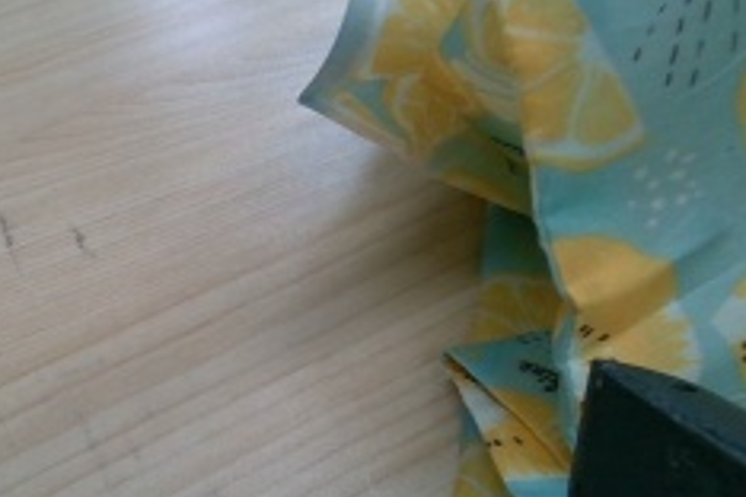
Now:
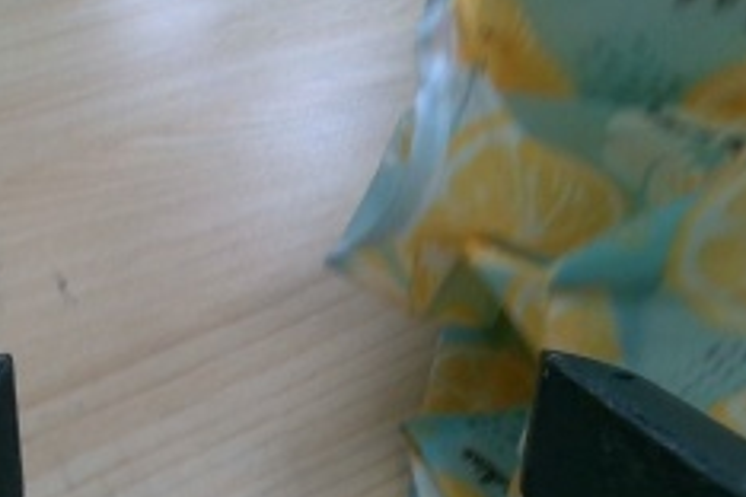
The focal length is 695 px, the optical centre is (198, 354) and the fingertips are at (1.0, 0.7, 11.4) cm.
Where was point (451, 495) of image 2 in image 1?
[512, 406]
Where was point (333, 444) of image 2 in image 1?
[375, 388]
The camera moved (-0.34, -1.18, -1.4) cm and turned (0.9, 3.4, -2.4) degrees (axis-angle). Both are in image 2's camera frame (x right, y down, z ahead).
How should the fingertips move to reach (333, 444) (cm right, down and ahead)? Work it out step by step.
Match in image 1: (375, 388)
Lens distortion: small
With the camera's turn undone = (375, 388) rotated by (-0.9, -3.4, 2.4) degrees = (330, 405)
Parallax in y = 405 - 444 = -39 px
Pixels from centre = 405 - 354 = 51 px
Depth = (focal length · move down - pixels from centre · move ahead) / parallax = (695 · (-1.18) - 51 · (-1.4)) / (-39) = (-820.1 - (-71.4)) / (-39) = -748.7 / (-39) = 19.2 cm
Right of the camera = (x - centre x) · depth / focal length = (333 - 198) · 19.2 / 695 = 3.7 cm
Down from the camera = (y - centre y) · depth / focal length = (444 - 354) · 19.2 / 695 = 2.5 cm
From the fingertips = (right, down, depth) - fingertips = (3.7, 2.5, 19.2) - (1.0, 0.7, 11.4) = (2.7, 1.8, 7.8) cm
If I closed now, would that point be between the fingertips? no
